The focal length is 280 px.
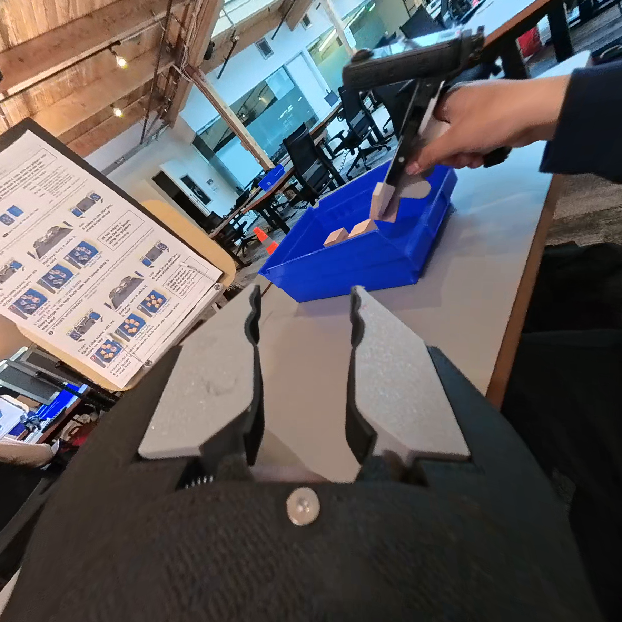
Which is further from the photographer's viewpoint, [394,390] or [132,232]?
[132,232]

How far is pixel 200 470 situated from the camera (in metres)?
0.063

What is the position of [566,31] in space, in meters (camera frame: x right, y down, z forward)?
(1.603, -1.753, 1.784)

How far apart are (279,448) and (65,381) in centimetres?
179.8

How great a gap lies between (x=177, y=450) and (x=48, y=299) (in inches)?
23.43

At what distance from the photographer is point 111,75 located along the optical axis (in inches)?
173.60

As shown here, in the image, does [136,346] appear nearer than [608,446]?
No

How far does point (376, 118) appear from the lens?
16.331ft

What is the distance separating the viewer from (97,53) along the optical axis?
382.9cm

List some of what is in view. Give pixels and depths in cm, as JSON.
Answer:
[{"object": "cube", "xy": [378, 203], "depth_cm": 39.6}]

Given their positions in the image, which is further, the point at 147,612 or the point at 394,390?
the point at 394,390

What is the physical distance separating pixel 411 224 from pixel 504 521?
0.488 metres

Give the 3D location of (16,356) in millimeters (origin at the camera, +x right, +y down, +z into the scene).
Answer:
(-1646, 253, 1524)

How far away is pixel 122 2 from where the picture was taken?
3.538 meters

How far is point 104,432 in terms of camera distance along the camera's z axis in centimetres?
6.5

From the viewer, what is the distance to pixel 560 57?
6.196 feet

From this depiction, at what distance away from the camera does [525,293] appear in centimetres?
27.5

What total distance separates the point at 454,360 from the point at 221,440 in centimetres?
25.0
